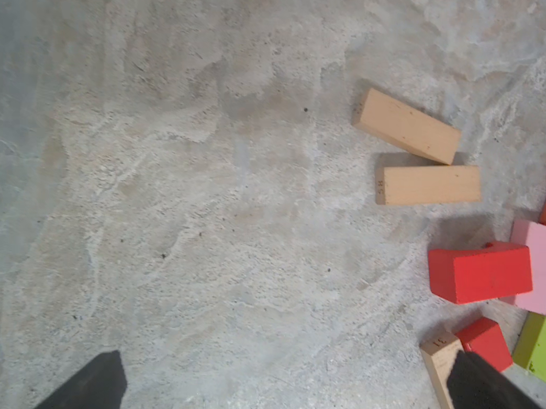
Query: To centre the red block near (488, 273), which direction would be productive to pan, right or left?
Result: Right
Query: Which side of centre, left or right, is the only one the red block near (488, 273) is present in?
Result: Right
